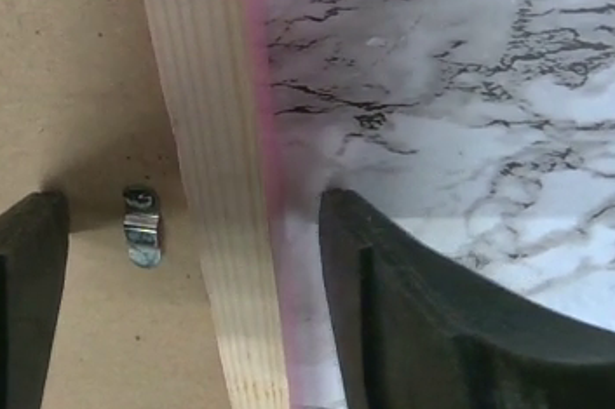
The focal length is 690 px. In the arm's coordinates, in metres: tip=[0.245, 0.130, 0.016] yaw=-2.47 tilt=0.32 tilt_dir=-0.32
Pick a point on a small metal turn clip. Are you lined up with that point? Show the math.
Small metal turn clip: at (141, 223)
Spot straight below the gripper: (194, 207)
Error right in the picture ≈ -0.012 m
Error up in the picture ≈ -0.006 m
Picture right, in the arm's axes = (cos(yaw), sin(yaw)) = (cos(-2.47), sin(-2.47)) = (-0.783, -0.622)
Picture up, in the arm's axes = (-sin(yaw), cos(yaw)) = (0.622, -0.783)
Move = error right × picture right + error up × picture up = -0.012 × (-0.783, -0.622) + (-0.006) × (0.622, -0.783) = (0.006, 0.012) m
Target = tip + move = (0.245, 0.130) + (0.006, 0.012) = (0.251, 0.142) m
Distance to move = √(0.006² + 0.012²) = 0.013 m
Lined up (within 0.02 m)? 0.013 < 0.02, so yes
